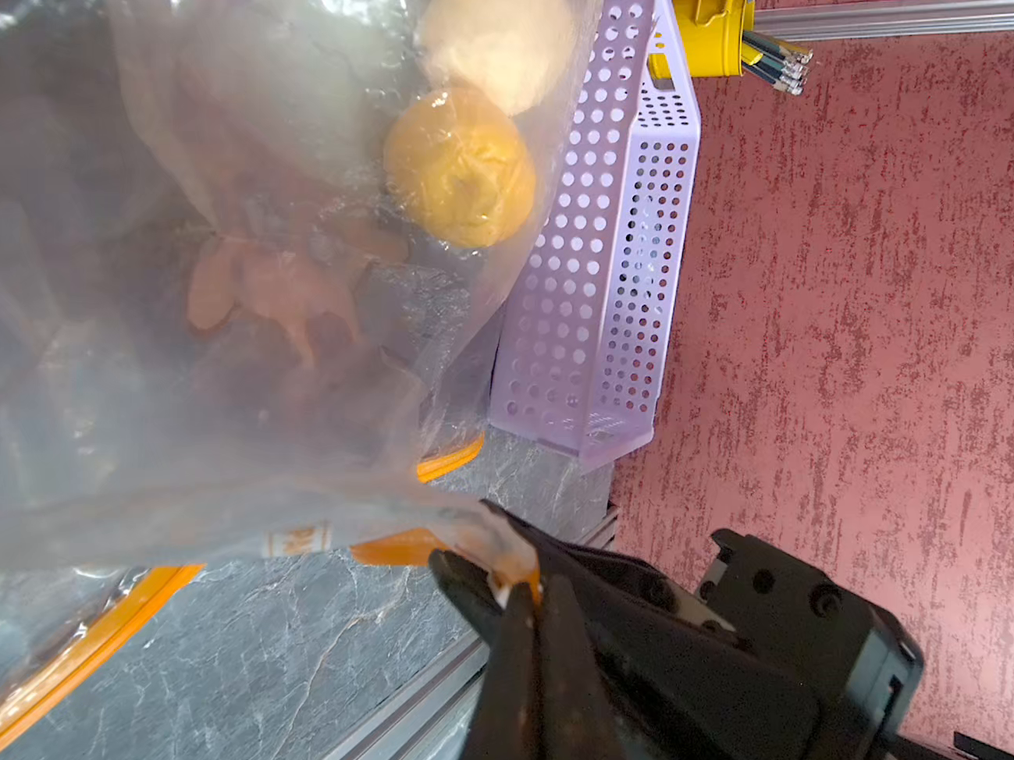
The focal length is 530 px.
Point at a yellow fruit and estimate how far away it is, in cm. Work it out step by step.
Location: (459, 164)
Opposite edges: (401, 208), (518, 134)
Apparent size = √((518 - 401)² + (208 - 134)²) = 138 px
Real size ≈ 6.4 cm
Depth = focal length · real size / apparent size = 530 · 6.4 / 138 = 24.6 cm
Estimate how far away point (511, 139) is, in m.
0.251
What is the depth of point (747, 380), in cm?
78.5
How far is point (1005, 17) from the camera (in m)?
0.694
